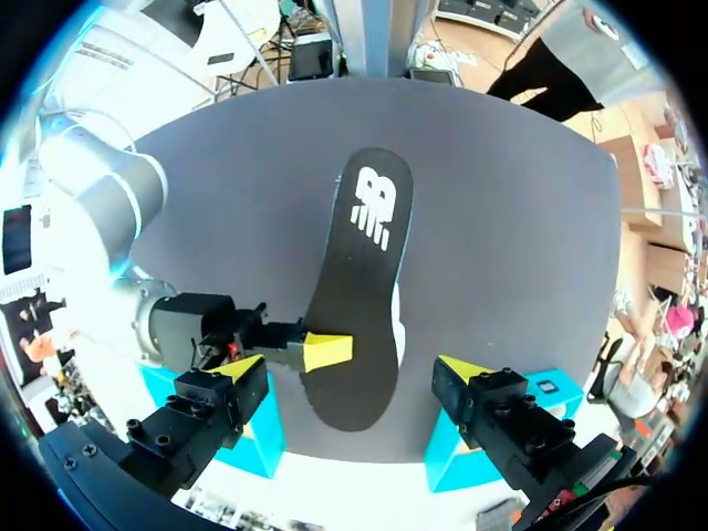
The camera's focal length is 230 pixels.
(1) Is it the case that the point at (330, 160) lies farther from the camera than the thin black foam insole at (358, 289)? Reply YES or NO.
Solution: YES
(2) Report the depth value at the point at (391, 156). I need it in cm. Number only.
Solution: 16.3
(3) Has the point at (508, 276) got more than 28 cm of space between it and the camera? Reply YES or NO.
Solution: YES
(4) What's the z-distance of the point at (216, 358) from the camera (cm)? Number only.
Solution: 13.9
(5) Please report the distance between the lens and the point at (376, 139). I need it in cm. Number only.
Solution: 38.3
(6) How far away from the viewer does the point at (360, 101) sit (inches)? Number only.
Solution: 14.6
